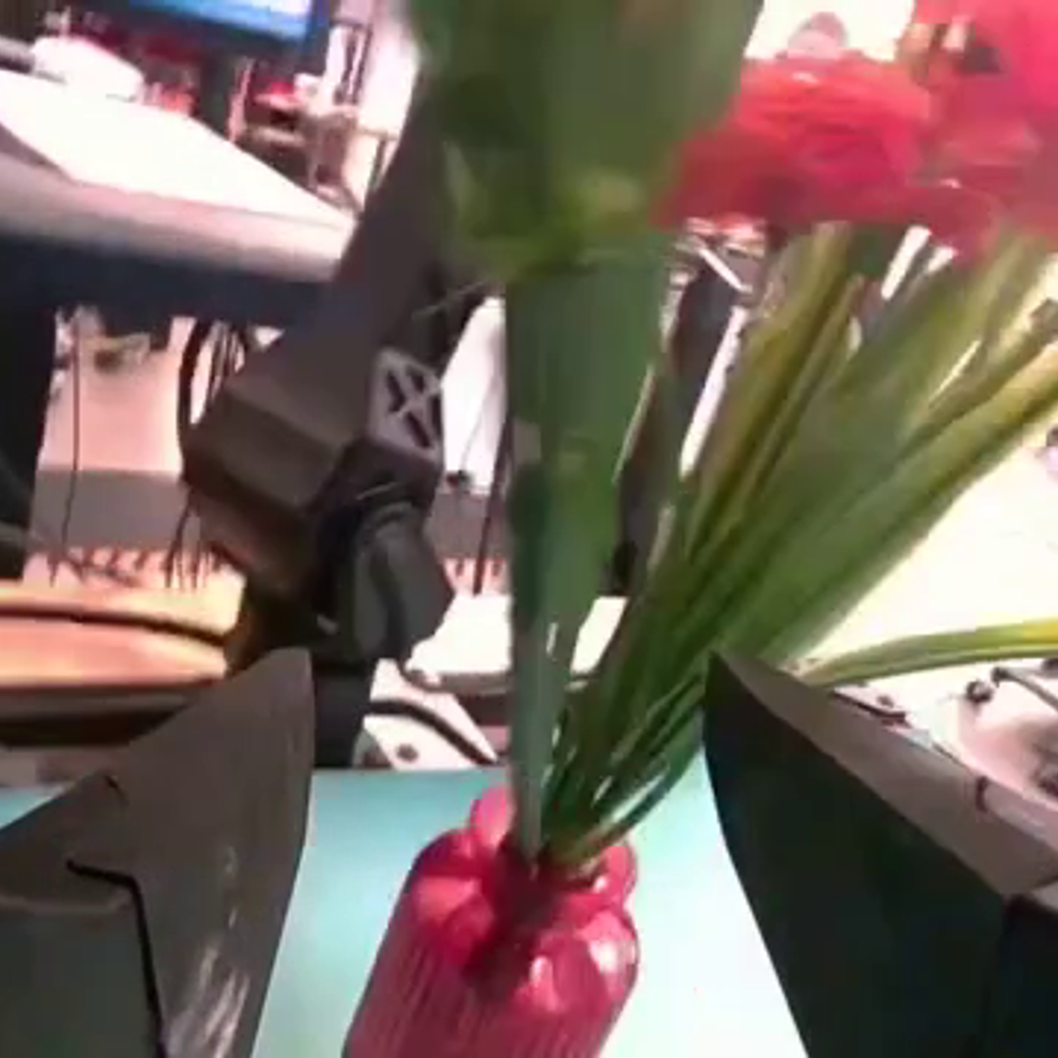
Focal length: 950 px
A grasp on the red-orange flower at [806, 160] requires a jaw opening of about 0.02 metres.
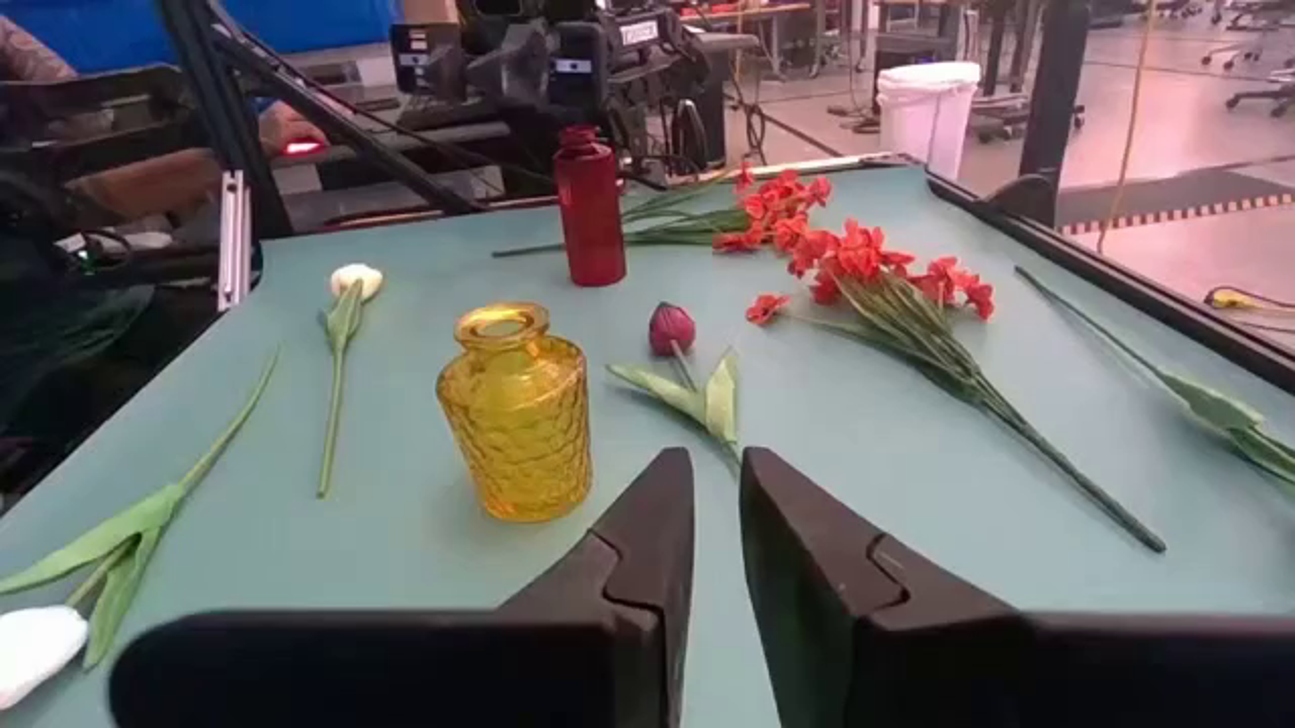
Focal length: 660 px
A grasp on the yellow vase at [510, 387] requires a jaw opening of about 0.07 metres.
